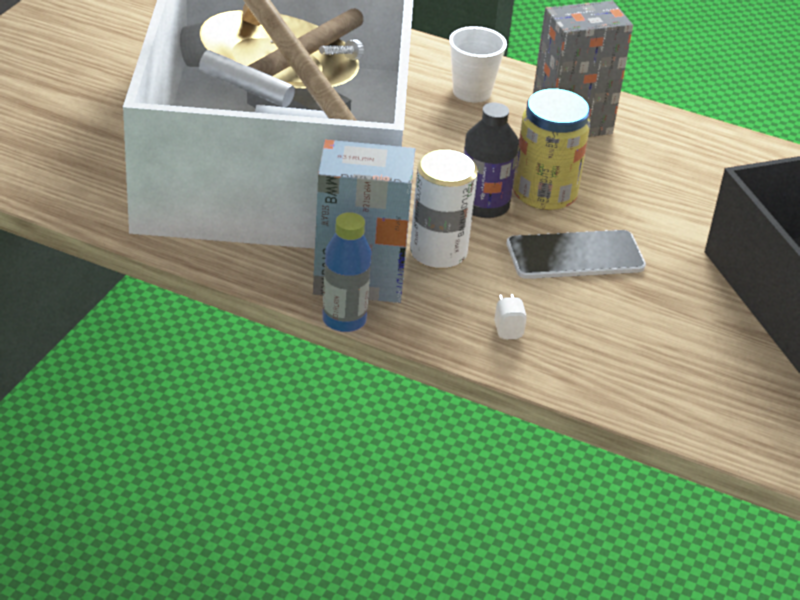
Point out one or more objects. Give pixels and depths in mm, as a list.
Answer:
- phone (575, 254): 1829 mm

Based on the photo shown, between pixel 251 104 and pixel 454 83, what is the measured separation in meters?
0.27

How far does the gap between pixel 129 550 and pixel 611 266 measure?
0.88 metres

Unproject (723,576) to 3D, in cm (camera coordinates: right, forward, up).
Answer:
(47.1, 232.6, -40.2)

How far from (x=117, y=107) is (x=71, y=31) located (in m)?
0.20

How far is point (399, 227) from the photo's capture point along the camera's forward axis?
5.536 feet

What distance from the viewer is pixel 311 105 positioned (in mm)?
1961

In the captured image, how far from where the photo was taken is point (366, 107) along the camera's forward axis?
2.04 meters

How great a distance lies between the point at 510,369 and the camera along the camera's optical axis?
5.520 ft

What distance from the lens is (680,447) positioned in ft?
5.28

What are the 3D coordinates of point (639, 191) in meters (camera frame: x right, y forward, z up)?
(0.292, 1.949, 0.132)

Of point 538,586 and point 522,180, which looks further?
point 538,586

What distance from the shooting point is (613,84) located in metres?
1.99

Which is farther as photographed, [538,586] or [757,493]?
[538,586]

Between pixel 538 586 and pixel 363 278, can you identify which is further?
pixel 538 586

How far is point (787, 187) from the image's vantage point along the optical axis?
1832 millimetres

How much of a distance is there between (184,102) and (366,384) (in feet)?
2.36

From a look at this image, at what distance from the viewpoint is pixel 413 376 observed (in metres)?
1.70
